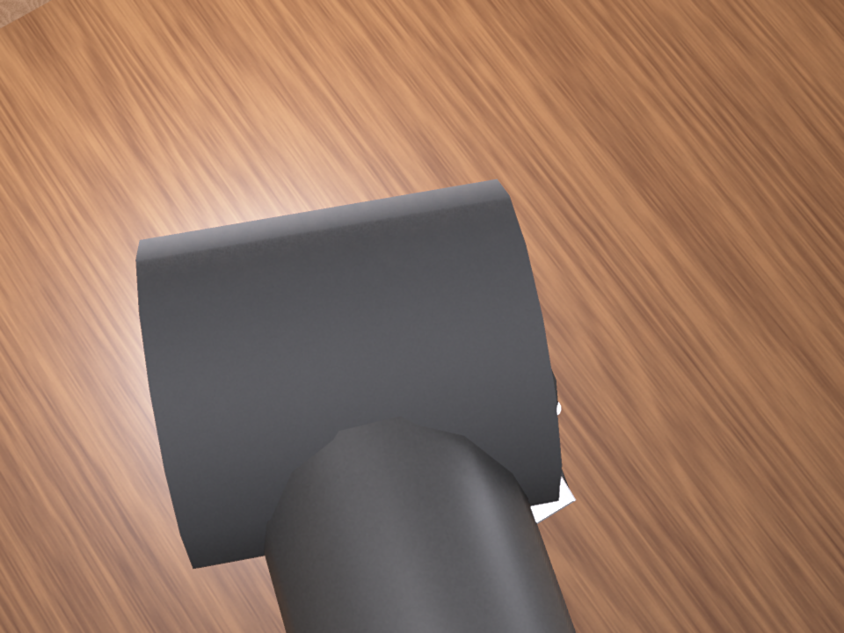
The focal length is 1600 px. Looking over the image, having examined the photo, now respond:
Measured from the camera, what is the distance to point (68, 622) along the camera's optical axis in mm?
815

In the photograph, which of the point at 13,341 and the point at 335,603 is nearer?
the point at 335,603

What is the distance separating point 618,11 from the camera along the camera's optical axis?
0.946 metres

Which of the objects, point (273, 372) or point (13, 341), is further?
point (13, 341)

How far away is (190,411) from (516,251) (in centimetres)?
6.1

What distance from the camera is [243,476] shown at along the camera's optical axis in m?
0.268

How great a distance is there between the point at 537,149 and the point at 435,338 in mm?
656

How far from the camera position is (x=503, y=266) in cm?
27.1

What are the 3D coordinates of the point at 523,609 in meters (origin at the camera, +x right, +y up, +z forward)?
(0.016, -0.047, 0.257)

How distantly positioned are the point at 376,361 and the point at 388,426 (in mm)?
11

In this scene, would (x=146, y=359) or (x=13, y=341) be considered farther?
(x=13, y=341)

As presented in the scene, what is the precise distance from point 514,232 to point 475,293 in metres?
0.014

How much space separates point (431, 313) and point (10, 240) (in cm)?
66.6

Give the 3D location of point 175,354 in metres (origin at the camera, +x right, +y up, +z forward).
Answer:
(-0.041, -0.006, 0.266)

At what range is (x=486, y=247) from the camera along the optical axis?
0.273 m

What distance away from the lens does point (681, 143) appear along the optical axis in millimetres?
914

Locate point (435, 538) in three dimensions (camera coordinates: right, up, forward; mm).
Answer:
(2, -36, 258)

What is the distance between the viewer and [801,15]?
945mm

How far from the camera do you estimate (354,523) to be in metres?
0.261

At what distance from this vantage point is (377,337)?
0.875 feet
